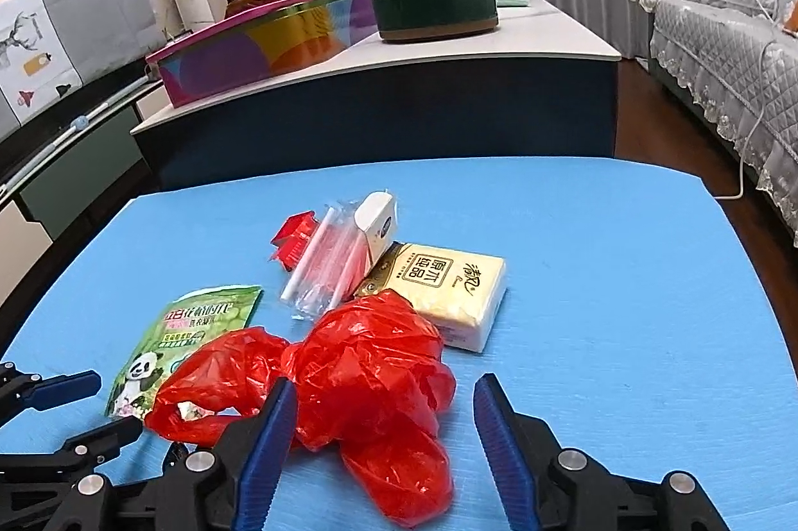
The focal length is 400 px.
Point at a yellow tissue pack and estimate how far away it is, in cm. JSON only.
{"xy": [443, 286], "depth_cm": 20.2}
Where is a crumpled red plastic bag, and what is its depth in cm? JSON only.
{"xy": [359, 383], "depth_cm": 12.4}
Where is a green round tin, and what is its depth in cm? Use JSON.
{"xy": [436, 11], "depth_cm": 32.6}
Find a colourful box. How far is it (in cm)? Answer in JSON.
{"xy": [263, 43], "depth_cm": 34.8}
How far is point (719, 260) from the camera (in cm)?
19.8
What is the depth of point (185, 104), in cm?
42.9
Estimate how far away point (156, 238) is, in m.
0.377
